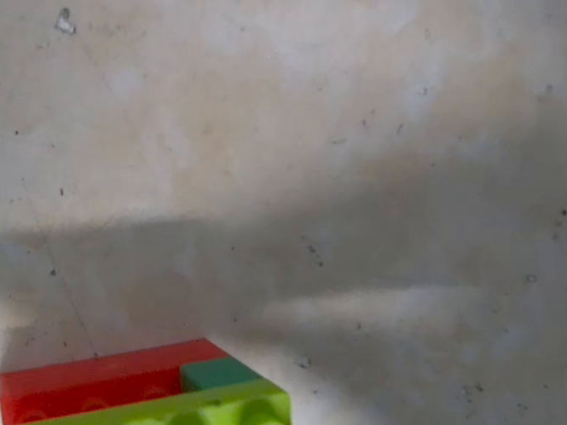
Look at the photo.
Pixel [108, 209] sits 15.8 centimeters from the camera.
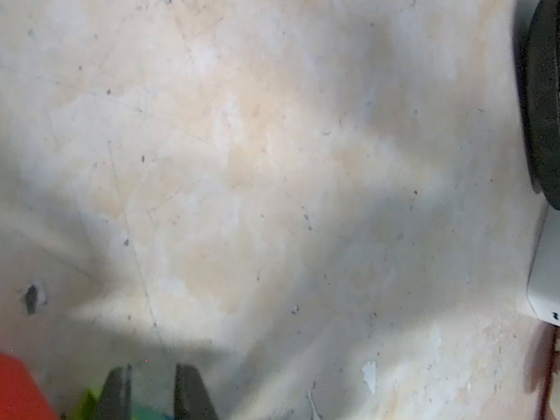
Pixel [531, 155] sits 38.3 centimeters from the camera.
